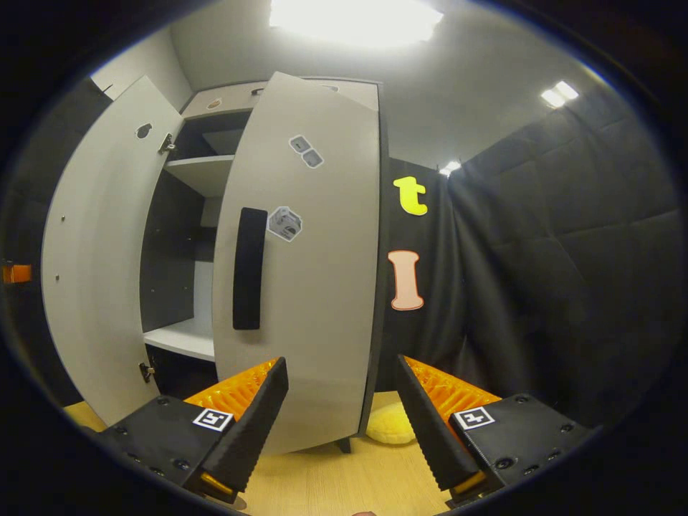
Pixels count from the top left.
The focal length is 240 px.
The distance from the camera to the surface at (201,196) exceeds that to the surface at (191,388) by 205 mm.
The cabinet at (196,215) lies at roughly 623 mm from the camera.
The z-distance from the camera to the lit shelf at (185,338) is 412 mm.
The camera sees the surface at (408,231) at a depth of 1113 mm.
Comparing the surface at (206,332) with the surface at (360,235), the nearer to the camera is the surface at (360,235).
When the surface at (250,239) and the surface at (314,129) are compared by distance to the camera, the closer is the surface at (250,239).
